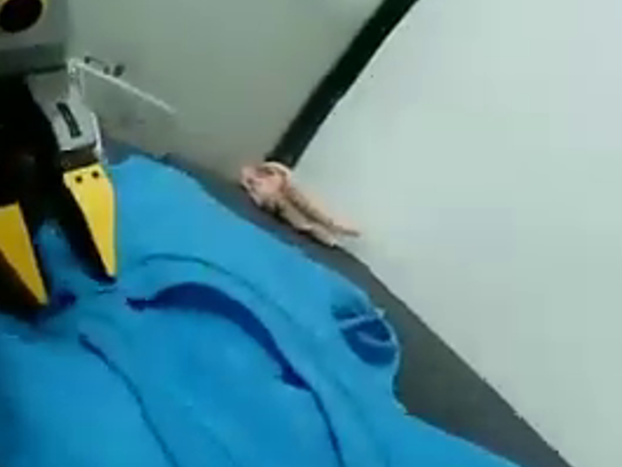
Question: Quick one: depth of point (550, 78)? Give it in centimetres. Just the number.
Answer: 75

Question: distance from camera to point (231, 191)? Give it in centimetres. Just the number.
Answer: 78

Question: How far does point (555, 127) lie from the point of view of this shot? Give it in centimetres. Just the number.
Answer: 71

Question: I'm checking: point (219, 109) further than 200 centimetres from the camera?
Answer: no

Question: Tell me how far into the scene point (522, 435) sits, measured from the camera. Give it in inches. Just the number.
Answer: 19

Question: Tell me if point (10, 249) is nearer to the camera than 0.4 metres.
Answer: yes

